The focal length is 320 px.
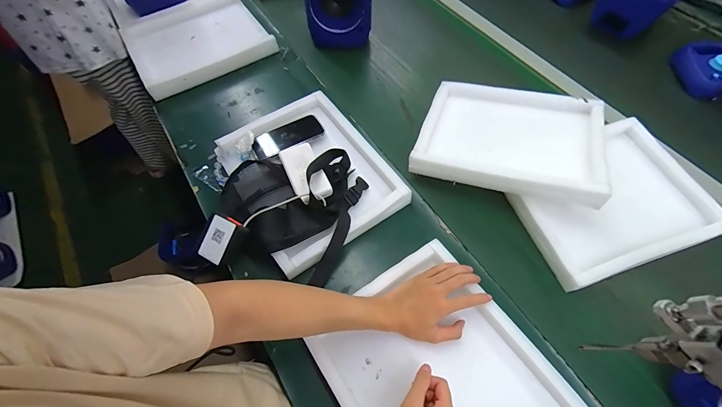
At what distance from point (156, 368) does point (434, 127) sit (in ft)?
2.096

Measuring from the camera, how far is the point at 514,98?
0.742 m

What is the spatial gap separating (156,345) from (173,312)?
0.031 metres

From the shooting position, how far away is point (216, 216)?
586mm

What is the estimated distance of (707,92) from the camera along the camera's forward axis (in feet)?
2.659

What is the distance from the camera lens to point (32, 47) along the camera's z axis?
877 millimetres

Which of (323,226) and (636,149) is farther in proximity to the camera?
(636,149)

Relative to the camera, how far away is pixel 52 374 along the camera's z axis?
0.218 metres

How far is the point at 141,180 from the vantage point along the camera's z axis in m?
1.636

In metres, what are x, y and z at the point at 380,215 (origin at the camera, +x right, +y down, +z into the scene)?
(0.038, 0.024, 0.611)

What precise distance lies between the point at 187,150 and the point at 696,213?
1.124m

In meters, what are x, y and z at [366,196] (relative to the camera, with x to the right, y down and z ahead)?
(0.011, -0.014, 0.645)

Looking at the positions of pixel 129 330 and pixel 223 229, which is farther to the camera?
pixel 223 229

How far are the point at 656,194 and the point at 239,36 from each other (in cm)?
115.7

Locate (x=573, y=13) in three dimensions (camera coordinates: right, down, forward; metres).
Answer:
(0.702, -0.628, 1.044)

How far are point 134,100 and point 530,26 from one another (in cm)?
155.7

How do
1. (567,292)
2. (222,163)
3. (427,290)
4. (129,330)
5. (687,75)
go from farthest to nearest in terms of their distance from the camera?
1. (687,75)
2. (222,163)
3. (567,292)
4. (427,290)
5. (129,330)

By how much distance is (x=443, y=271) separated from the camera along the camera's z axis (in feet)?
1.736

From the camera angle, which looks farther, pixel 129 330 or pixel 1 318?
pixel 129 330

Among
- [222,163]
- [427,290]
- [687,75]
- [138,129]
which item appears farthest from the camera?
[138,129]

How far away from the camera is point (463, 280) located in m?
0.515

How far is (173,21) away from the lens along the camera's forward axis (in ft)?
3.096

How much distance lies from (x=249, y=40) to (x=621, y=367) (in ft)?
3.784
